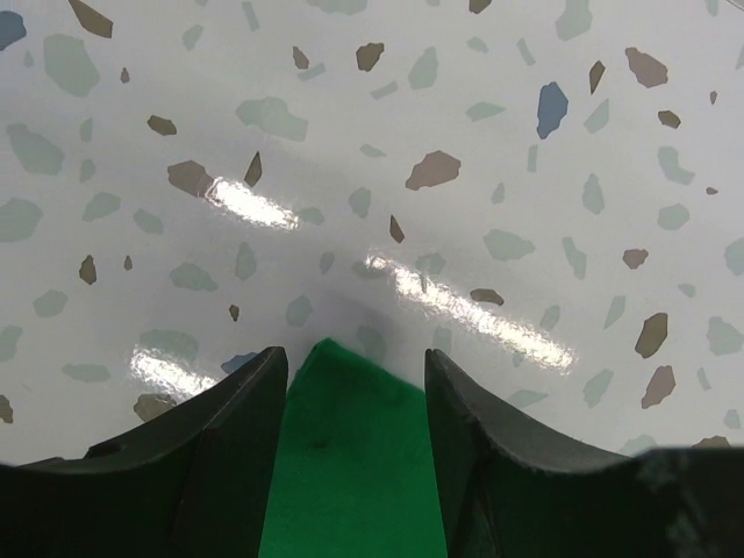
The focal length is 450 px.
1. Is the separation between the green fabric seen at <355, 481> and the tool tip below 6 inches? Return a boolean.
True
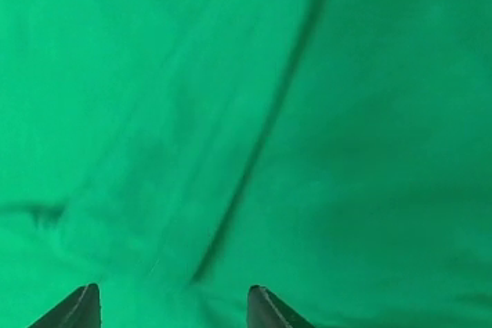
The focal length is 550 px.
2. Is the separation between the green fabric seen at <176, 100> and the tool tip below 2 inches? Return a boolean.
False
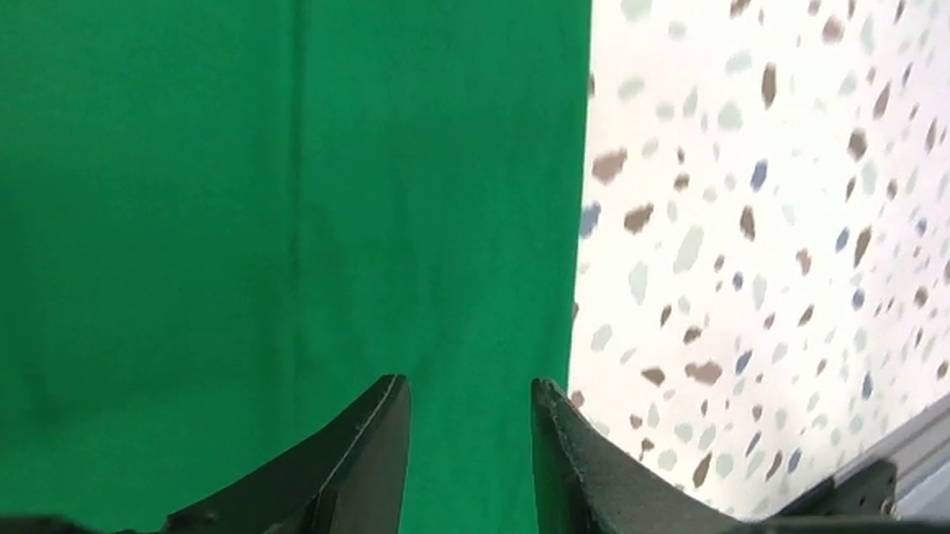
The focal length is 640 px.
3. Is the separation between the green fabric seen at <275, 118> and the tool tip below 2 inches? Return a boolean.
False
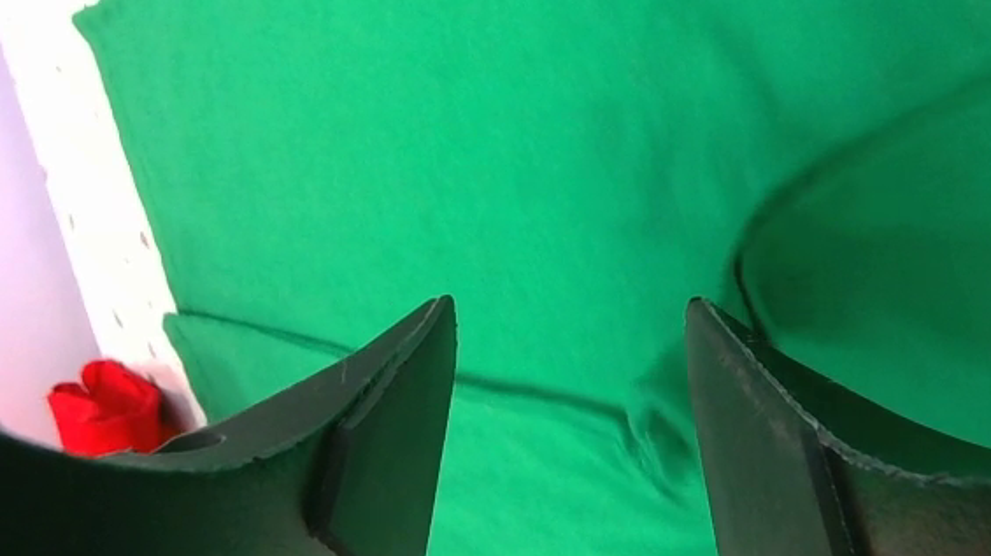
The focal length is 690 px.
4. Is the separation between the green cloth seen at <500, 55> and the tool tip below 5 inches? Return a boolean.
True
